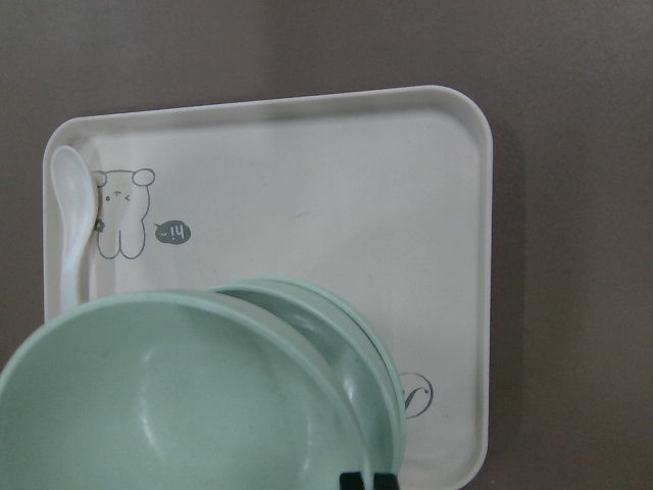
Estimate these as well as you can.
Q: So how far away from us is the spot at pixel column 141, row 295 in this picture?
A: 18.2 centimeters
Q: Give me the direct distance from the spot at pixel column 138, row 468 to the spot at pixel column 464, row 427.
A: 16.6 centimeters
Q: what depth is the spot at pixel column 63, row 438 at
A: 19.6 centimeters
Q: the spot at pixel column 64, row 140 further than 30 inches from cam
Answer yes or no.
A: No
